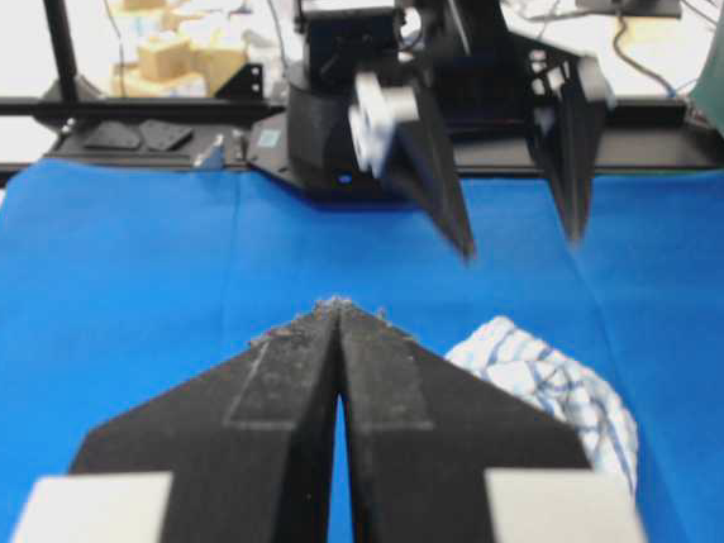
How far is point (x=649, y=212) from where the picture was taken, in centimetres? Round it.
74
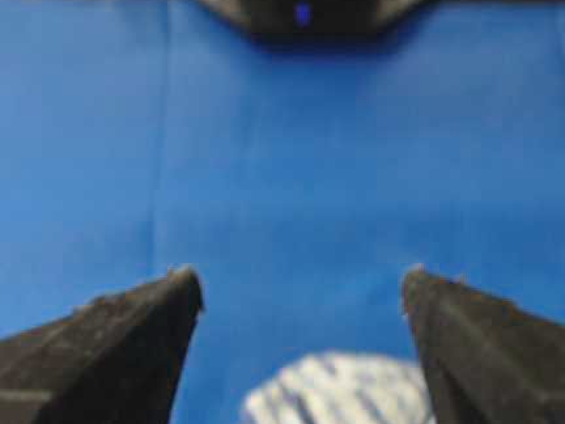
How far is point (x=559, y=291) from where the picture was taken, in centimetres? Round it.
48
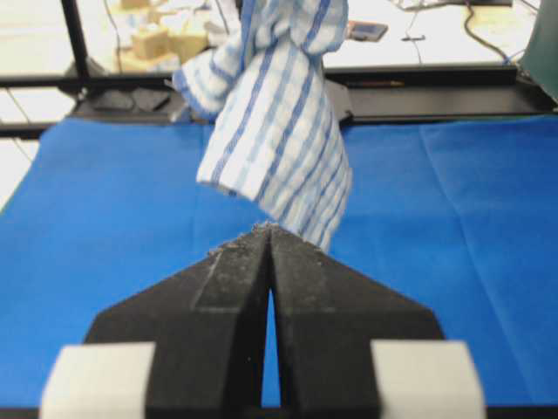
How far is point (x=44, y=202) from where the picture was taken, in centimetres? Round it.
64
